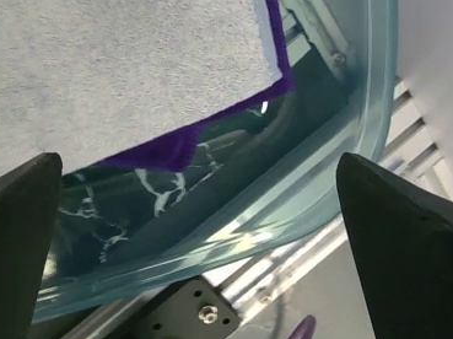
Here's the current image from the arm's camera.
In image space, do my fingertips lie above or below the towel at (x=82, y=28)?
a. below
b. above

a

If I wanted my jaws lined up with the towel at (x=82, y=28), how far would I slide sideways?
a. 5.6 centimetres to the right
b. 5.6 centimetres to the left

b

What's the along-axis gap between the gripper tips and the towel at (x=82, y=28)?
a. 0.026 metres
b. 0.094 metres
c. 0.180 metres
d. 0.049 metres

b

